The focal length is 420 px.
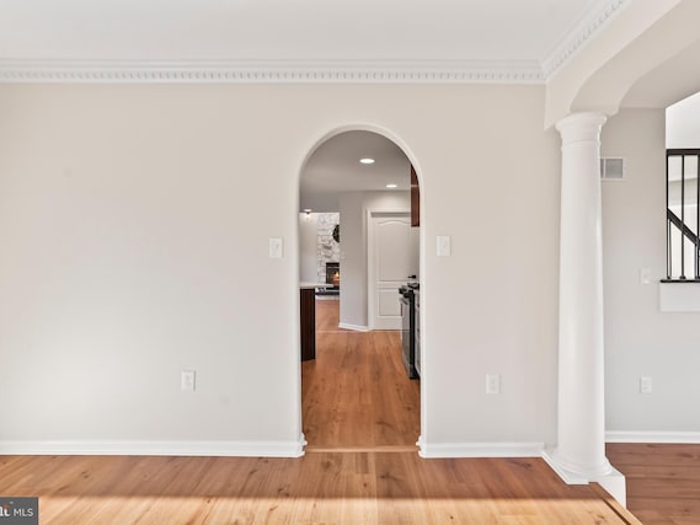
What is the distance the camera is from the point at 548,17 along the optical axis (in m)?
2.22

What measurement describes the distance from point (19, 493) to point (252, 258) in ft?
5.95

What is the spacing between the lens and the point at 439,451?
2.71 meters

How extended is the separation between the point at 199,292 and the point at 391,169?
3546 mm

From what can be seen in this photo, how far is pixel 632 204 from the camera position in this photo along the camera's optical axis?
299cm

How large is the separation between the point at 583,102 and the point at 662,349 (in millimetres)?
1898

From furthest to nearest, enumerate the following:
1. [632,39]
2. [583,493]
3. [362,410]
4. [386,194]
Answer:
[386,194] > [362,410] > [583,493] > [632,39]

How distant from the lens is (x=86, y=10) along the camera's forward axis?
2.11 m

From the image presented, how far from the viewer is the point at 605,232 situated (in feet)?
9.84

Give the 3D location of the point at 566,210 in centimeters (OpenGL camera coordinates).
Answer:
(130, 31, -252)

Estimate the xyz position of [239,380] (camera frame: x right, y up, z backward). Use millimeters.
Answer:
(-722, -770, -2727)

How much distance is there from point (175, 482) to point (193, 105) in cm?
231

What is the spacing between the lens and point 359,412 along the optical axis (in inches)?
137

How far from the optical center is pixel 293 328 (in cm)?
274

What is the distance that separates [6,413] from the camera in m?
2.72

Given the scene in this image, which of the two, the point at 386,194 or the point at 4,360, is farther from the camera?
the point at 386,194

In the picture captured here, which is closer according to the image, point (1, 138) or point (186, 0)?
point (186, 0)

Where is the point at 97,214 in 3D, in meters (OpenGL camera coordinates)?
(-1.64, 0.31, -2.72)

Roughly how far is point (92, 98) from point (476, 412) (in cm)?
322

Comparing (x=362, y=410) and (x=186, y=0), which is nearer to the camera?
(x=186, y=0)

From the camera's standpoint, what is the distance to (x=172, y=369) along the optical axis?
2.73 meters

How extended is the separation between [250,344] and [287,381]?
0.34 meters

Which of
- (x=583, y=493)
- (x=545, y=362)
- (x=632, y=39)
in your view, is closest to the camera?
(x=632, y=39)
